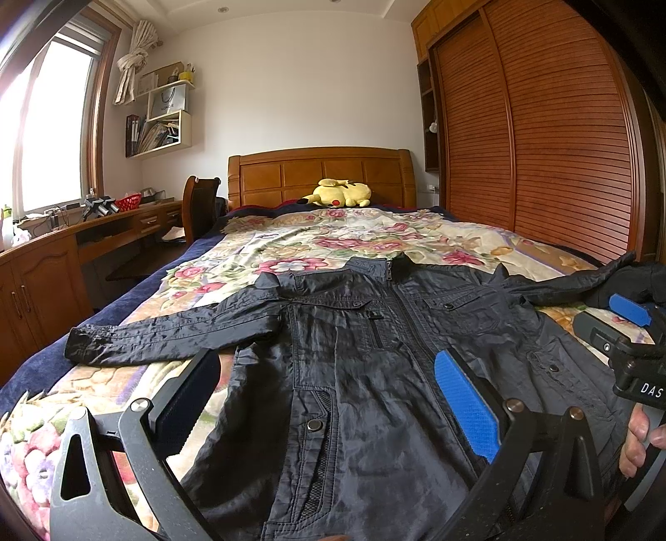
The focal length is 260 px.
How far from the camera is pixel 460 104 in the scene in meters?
1.164

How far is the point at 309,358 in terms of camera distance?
0.324 m

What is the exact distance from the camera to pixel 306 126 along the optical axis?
5.605 feet

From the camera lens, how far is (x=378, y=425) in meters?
0.207

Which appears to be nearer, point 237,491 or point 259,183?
point 237,491

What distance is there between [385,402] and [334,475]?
9.7cm

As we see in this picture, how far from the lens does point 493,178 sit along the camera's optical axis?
1080 millimetres

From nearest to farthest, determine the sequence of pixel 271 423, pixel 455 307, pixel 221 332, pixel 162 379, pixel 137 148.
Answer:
pixel 271 423, pixel 162 379, pixel 221 332, pixel 455 307, pixel 137 148

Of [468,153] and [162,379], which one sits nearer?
[162,379]

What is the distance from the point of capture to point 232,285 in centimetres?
60.4

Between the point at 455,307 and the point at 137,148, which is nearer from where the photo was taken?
the point at 455,307

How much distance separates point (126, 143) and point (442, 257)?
221.4 centimetres

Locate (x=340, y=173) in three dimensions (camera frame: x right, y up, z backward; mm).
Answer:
(99, 792, -1783)

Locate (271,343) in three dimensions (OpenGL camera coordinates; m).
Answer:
(-0.078, -0.088, -0.352)

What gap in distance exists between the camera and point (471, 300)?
0.446 meters

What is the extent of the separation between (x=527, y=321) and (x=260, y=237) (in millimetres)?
1051

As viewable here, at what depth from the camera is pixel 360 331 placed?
375 millimetres

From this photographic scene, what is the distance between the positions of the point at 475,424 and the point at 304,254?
78.8cm

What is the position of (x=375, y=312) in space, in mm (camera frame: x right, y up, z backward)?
(82, -54, -430)

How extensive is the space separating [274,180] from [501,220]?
59.09 inches

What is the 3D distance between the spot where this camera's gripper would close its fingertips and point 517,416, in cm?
9.6

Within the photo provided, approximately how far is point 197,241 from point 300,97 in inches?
54.70

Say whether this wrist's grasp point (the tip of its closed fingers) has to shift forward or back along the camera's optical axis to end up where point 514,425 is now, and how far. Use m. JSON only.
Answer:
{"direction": "back", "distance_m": 0.078}

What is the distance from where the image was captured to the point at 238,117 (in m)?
1.616

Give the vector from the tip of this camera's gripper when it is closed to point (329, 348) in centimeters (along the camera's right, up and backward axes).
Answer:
(0.4, -5.7, -21.1)

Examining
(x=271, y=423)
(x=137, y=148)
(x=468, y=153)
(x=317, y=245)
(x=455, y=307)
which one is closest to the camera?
(x=271, y=423)

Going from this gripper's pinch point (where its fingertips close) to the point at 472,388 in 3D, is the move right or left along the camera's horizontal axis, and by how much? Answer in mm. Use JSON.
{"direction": "right", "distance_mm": 52}
